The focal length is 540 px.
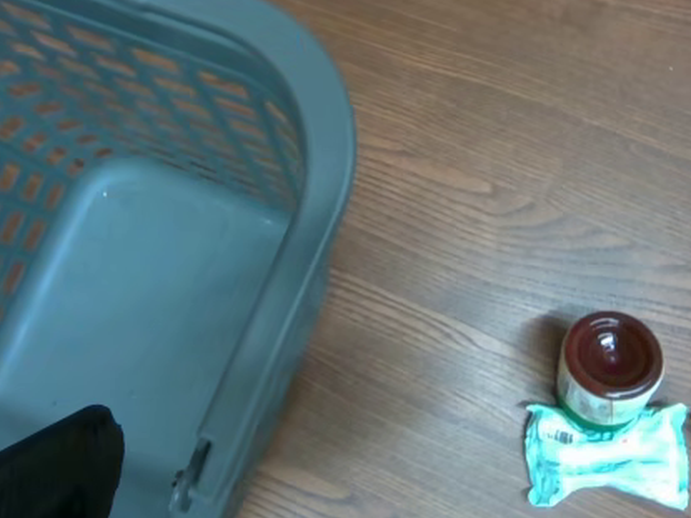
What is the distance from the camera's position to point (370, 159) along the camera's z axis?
0.48 metres

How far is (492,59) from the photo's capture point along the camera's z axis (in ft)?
1.59

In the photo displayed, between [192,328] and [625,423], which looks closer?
[625,423]

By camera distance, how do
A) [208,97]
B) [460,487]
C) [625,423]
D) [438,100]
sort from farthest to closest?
[438,100] > [460,487] > [625,423] > [208,97]

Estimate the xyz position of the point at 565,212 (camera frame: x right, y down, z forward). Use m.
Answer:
(0.193, -0.041, 0.455)

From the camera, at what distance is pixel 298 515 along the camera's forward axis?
0.45m

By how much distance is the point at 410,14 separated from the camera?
503 mm

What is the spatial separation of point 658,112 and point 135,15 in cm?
43.7

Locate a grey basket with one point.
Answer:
(287, 162)

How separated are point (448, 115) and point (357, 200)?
11.4cm

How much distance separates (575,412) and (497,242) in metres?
0.15

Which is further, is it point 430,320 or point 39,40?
point 430,320

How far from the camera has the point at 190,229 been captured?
468 millimetres

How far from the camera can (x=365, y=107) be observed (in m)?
0.49

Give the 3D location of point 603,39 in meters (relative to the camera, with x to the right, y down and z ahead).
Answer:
(0.241, -0.205, 0.475)

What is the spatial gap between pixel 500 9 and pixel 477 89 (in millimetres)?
85

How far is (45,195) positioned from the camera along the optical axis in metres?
0.45

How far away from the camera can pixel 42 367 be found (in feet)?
1.53
